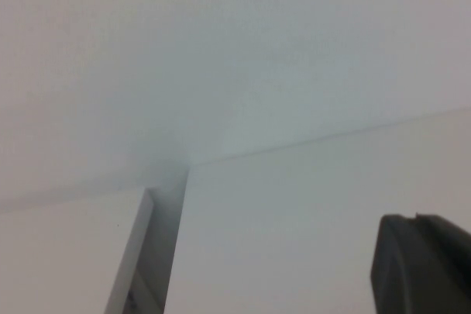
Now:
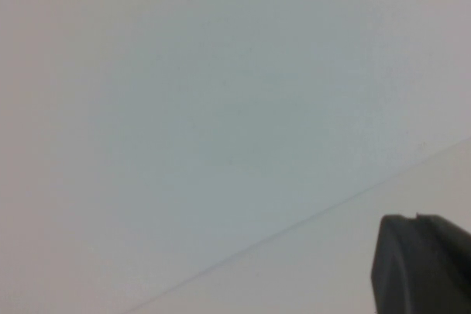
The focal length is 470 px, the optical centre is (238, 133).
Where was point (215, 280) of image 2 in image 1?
[340, 136]
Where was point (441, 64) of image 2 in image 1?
out of view
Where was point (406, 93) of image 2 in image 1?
out of view
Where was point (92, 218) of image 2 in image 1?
[241, 53]
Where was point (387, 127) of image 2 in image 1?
out of view
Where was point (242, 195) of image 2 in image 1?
[390, 60]
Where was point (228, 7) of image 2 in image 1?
out of view
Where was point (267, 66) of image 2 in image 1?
out of view
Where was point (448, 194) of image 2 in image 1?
out of view
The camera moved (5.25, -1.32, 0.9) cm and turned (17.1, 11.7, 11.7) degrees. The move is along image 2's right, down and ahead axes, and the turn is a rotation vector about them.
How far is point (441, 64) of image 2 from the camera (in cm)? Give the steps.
Same point in image 1: out of view, so can't triangulate
Depth by eye ≈ 57.1 cm
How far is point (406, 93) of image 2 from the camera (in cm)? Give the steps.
Same point in image 1: out of view, so can't triangulate
Depth by eye ≈ 57.4 cm
